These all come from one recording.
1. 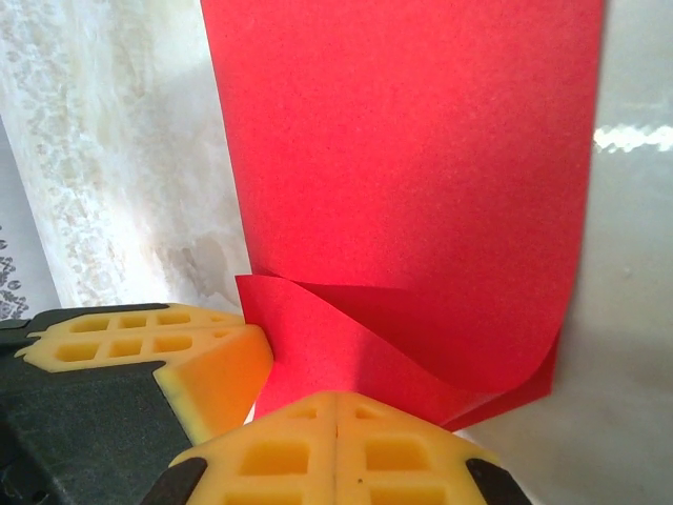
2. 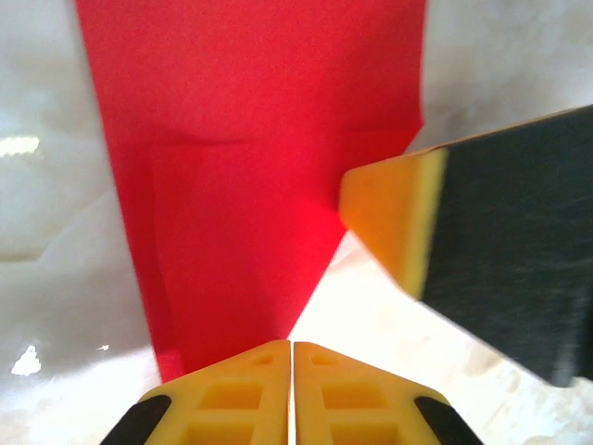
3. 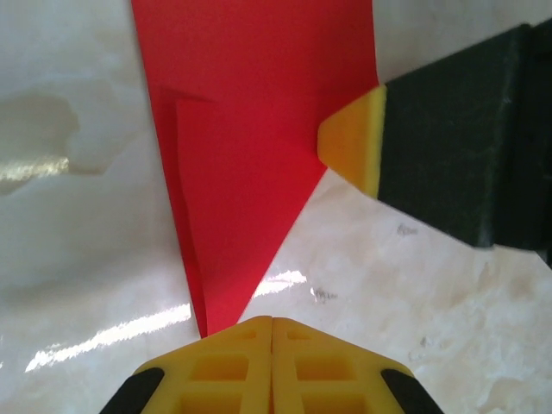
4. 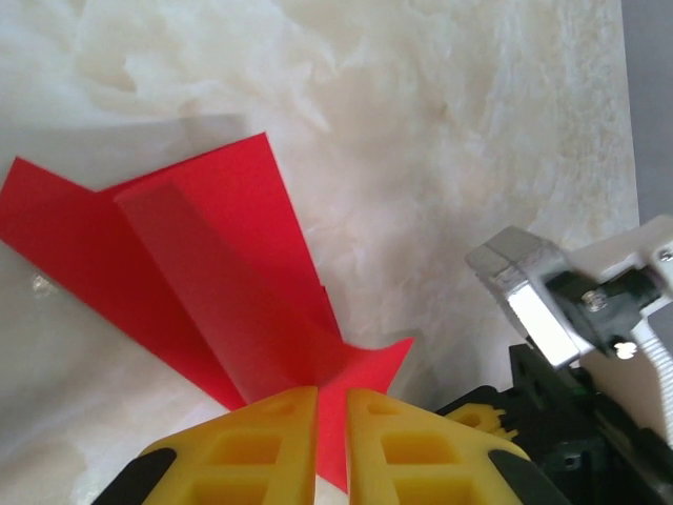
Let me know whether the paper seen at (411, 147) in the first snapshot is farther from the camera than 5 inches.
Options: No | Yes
No

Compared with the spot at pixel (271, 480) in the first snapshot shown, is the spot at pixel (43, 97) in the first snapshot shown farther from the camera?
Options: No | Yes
Yes

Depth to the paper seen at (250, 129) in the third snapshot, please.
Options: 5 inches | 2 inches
5 inches

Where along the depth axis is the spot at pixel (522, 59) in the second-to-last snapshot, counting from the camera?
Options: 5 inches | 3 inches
3 inches

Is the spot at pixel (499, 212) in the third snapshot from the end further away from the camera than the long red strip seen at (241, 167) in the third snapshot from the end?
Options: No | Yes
No

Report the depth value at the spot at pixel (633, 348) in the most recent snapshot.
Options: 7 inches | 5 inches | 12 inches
5 inches

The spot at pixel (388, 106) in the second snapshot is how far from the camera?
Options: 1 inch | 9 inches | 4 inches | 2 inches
4 inches

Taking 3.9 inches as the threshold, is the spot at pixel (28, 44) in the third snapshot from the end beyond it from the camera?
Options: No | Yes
No

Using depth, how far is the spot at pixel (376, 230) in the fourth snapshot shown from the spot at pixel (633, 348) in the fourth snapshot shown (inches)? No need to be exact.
4 inches

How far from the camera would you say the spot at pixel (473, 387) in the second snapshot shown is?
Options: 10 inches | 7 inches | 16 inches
7 inches

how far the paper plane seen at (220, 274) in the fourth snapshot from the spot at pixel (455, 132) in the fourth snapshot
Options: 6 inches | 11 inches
6 inches

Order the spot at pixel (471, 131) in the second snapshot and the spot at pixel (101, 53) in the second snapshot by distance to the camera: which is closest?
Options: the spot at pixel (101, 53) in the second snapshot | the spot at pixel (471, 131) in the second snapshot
the spot at pixel (101, 53) in the second snapshot

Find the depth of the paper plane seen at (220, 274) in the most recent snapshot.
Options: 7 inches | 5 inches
5 inches

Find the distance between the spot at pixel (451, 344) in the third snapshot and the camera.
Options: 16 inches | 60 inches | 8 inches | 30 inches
8 inches

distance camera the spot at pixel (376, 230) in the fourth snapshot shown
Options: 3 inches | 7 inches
7 inches

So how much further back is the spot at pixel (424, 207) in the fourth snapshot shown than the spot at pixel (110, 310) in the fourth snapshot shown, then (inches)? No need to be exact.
4 inches

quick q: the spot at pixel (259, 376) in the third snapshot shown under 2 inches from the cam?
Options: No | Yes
No

